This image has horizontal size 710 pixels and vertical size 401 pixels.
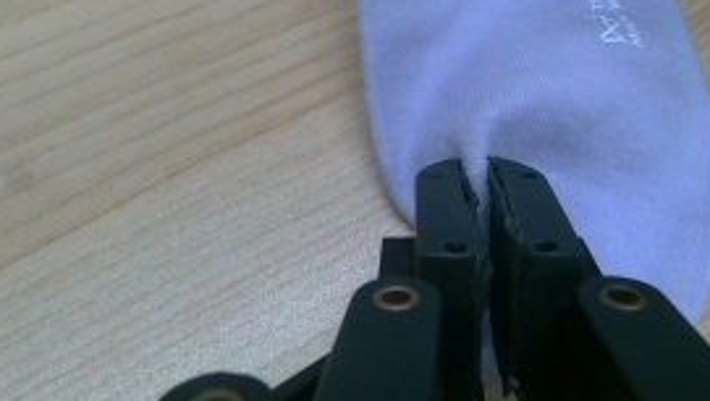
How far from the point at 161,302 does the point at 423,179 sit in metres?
0.056

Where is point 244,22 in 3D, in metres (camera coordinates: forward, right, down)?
(0.132, -0.025, -0.041)

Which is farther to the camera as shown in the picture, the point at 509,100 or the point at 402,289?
the point at 509,100

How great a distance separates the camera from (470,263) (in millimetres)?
73

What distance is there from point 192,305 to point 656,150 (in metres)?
0.089

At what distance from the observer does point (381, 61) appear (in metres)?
0.105

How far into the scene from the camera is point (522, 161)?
0.095 m

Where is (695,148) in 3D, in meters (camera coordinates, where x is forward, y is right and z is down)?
(0.096, 0.061, -0.009)

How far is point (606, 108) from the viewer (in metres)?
0.095

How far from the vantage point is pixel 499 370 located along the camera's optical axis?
8.3 centimetres

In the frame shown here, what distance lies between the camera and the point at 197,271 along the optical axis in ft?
0.371

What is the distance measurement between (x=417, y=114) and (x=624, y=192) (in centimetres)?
3.8

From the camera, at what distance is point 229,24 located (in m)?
0.132

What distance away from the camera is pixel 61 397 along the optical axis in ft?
0.348

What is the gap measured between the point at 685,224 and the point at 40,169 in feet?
0.403

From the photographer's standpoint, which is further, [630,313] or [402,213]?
[402,213]

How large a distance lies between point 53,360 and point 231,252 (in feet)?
0.116

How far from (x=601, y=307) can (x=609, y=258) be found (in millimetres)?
27

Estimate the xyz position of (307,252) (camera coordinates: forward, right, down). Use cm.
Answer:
(11.4, -0.9, 1.0)

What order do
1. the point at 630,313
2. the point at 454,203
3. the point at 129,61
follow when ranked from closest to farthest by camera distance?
the point at 630,313 → the point at 454,203 → the point at 129,61

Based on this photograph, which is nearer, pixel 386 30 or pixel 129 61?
pixel 386 30

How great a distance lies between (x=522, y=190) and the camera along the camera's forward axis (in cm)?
8.3

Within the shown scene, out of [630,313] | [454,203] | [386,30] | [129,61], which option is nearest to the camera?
[630,313]
